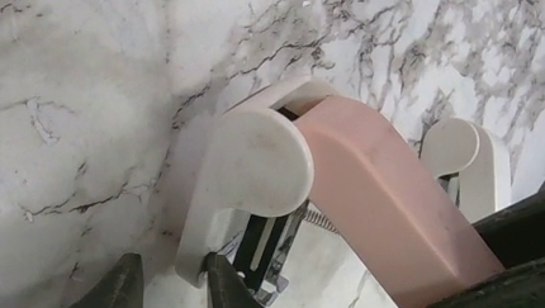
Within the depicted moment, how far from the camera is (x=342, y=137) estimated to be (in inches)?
4.40

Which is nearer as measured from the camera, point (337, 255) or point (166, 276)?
point (166, 276)

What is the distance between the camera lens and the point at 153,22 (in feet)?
0.50

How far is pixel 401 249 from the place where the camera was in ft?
0.37

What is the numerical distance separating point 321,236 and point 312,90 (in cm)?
10.2

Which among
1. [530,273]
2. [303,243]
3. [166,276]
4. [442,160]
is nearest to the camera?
[530,273]

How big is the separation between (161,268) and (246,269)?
0.084 feet

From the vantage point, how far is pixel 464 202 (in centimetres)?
26.4

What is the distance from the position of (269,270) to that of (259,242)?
0.44 inches

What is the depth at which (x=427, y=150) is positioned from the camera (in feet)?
0.90

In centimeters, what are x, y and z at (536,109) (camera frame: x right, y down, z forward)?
(17.6, -2.9, 39.8)

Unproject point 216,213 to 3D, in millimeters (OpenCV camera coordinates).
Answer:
(-14, 15, 135)

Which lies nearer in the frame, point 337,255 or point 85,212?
point 85,212

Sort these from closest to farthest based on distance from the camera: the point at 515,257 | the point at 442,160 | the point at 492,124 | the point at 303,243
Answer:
the point at 515,257 < the point at 303,243 < the point at 442,160 < the point at 492,124

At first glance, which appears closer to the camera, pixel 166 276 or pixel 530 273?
pixel 530 273

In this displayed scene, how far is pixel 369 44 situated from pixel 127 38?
120 mm

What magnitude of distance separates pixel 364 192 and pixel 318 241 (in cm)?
10.8

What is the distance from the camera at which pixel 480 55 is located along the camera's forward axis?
1.050ft

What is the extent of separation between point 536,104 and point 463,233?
31.4 cm

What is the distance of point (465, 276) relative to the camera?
110 mm

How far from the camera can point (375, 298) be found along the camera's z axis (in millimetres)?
253

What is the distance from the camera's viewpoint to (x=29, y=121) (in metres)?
0.12

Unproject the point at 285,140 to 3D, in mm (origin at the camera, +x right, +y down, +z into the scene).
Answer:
(2, -3, 115)
